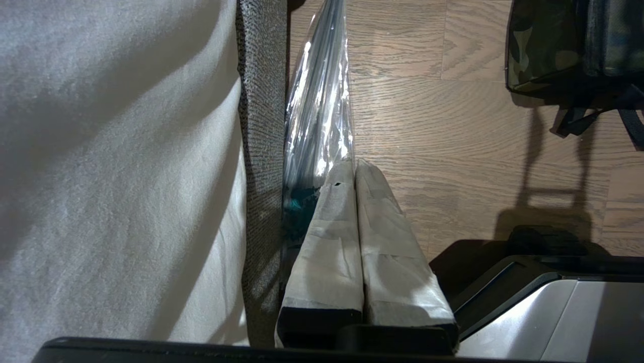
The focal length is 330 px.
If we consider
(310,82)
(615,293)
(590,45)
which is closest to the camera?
(615,293)

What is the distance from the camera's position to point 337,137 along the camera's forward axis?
1.757 ft

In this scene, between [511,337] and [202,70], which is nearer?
[202,70]

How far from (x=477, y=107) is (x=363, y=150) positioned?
209 millimetres

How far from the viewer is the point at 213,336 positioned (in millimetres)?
196

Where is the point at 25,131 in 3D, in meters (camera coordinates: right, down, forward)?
(-0.075, -0.014, 0.083)

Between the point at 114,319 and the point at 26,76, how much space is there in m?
0.079

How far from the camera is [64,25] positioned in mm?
91

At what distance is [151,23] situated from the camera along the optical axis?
0.417ft

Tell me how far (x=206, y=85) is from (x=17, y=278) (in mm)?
132

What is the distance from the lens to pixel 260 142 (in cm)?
30.1

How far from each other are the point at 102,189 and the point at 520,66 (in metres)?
0.588

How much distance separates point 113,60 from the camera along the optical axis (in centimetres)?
11.0

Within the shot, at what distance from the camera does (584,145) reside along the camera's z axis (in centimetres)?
55.7

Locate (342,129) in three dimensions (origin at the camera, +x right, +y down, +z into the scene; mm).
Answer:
(35, -93, 540)

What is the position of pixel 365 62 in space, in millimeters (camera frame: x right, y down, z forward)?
(76, -210, 556)

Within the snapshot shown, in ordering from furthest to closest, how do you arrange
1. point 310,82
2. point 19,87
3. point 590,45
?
point 310,82, point 590,45, point 19,87

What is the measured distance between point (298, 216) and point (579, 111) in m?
0.484

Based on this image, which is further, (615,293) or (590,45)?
(590,45)

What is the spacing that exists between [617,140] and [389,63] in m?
0.413

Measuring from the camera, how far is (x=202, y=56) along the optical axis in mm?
176

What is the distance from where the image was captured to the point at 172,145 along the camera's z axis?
157 millimetres
